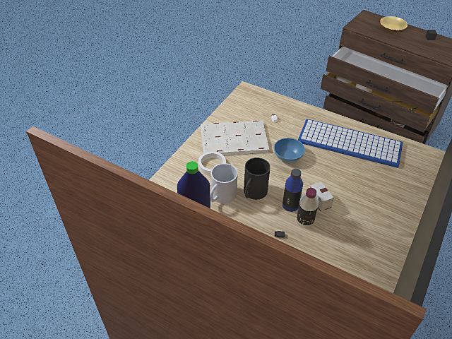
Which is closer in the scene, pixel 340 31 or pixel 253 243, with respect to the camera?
pixel 253 243

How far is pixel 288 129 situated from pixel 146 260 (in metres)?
0.836

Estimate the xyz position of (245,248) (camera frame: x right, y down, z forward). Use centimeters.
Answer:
(3.6, 14.6, 86.8)

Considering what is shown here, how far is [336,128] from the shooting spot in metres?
1.734

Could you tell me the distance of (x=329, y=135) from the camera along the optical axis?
67.38 inches

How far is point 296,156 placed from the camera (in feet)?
5.410

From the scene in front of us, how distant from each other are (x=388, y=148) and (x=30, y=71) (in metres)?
2.586

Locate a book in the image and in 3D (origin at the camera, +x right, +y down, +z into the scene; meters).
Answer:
[234, 138], at (0.032, -0.114, 1.696)

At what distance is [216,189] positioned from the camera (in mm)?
1470

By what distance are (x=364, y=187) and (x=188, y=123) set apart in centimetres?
154.2

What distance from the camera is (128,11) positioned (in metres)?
3.857

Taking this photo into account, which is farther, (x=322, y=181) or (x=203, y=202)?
(x=322, y=181)

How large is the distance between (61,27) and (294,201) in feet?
9.672

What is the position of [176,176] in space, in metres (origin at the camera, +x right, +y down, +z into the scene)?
(-0.166, 0.023, 1.587)

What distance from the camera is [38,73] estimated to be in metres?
3.252

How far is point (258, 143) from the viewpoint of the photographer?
167.9 centimetres

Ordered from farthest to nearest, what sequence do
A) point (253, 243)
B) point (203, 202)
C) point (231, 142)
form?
point (231, 142)
point (203, 202)
point (253, 243)

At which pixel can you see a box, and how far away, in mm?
(323, 196), 1464 mm

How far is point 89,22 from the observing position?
12.226 feet
